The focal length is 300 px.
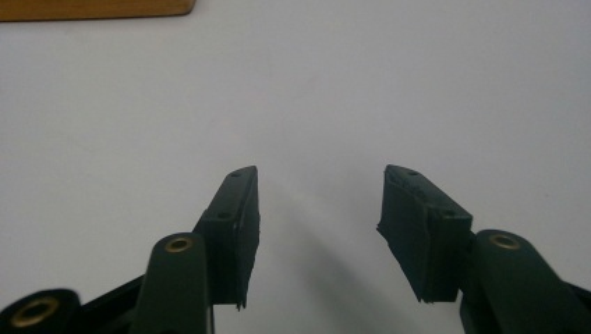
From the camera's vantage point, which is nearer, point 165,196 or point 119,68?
point 165,196

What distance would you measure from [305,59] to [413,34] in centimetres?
8.4

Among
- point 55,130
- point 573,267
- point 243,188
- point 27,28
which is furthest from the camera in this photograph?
point 27,28

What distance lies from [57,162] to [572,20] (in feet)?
1.193

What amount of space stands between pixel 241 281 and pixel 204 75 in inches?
6.55

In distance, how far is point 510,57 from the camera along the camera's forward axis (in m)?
0.208

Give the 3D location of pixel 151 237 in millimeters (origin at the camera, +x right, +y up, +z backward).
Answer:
(-70, -34, -146)

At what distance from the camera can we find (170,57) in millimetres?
216

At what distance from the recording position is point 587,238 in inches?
5.56

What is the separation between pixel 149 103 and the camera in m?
0.193

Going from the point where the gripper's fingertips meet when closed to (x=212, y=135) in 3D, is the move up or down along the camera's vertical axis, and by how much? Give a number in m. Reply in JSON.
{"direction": "up", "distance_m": 0.025}

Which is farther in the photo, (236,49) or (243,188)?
(236,49)

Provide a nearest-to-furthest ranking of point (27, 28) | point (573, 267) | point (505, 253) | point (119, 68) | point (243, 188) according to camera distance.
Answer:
point (505, 253)
point (243, 188)
point (573, 267)
point (119, 68)
point (27, 28)

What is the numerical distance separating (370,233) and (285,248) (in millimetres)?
41

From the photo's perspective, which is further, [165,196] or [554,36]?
[554,36]

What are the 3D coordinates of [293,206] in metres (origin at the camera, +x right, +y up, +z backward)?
(-0.001, -0.020, -0.153)

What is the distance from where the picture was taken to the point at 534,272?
5.8 cm

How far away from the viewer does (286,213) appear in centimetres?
15.1

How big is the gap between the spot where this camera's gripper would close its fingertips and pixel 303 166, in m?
0.054

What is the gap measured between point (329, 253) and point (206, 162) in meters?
0.083

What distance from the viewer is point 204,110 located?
188mm

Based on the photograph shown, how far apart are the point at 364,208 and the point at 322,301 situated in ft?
0.160

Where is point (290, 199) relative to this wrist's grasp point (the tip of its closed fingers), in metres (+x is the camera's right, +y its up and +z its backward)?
(-0.011, -0.010, -0.043)

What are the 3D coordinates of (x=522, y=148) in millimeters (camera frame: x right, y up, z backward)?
(127, 10, -169)

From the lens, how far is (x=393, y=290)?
0.131m

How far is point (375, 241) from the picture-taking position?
143mm

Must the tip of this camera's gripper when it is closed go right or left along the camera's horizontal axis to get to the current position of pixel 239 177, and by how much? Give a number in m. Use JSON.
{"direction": "left", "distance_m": 0.026}
